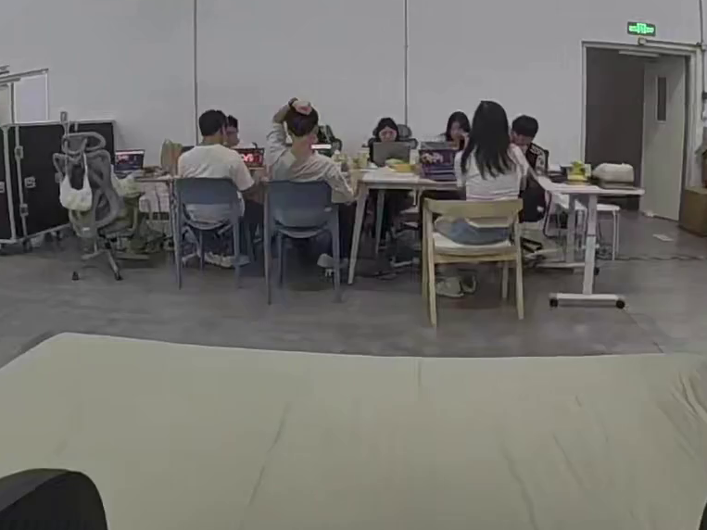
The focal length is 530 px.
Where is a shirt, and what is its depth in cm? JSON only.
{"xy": [317, 166], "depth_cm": 311.7}
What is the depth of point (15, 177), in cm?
421.5
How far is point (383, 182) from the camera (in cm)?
348.6
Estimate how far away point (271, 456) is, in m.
0.924
